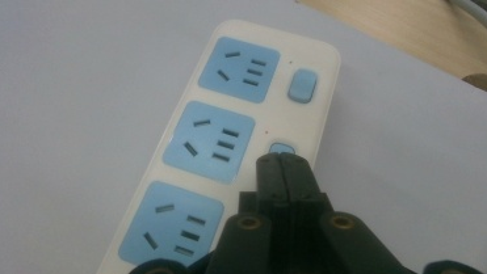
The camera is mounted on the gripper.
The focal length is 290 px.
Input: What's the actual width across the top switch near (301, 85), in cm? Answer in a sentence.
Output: The true width of the top switch near (301, 85) is 1.2 cm.
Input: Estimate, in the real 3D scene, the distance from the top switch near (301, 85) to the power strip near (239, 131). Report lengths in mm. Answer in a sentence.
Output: distance from the top switch near (301, 85) to the power strip near (239, 131) is roughly 39 mm
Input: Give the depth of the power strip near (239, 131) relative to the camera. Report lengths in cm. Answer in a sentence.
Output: From where the picture was taken, the power strip near (239, 131) is about 13.3 cm away.
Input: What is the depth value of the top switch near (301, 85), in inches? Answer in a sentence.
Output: Relative to the camera, the top switch near (301, 85) sits at a depth of 5.6 in.
